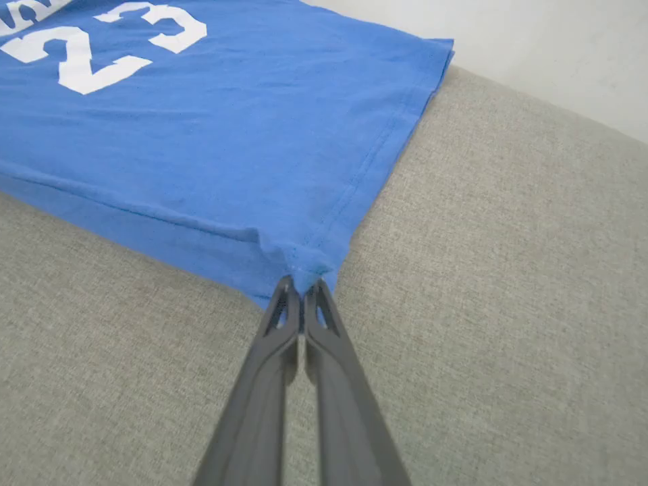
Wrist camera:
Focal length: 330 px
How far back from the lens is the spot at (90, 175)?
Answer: about 18cm
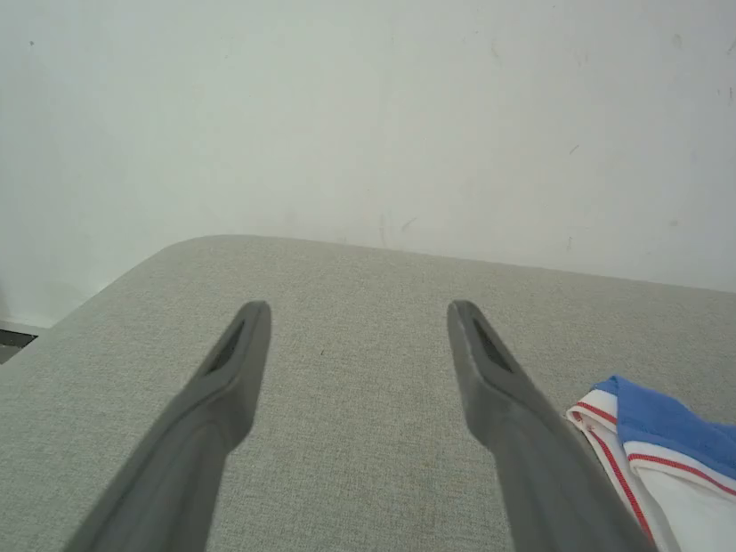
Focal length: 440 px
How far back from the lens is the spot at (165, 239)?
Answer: about 75cm
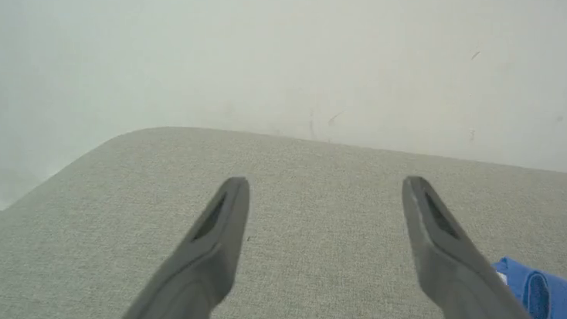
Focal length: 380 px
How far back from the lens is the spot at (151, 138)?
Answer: about 55cm
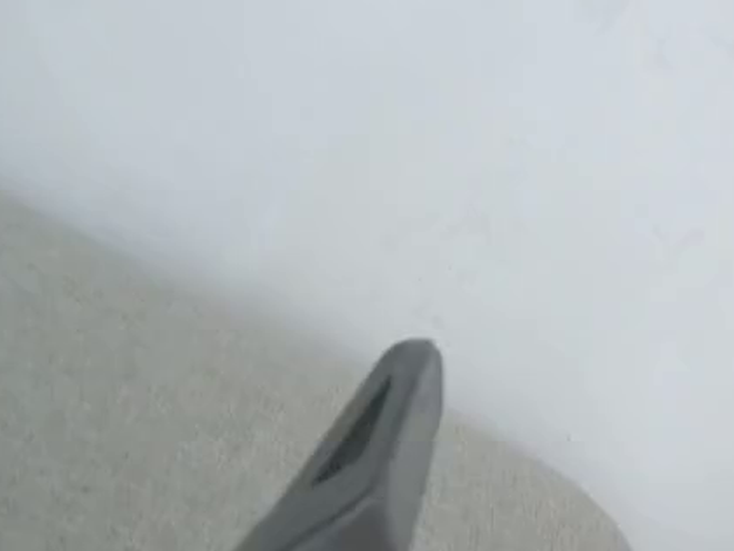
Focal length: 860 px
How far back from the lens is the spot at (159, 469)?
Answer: about 35cm
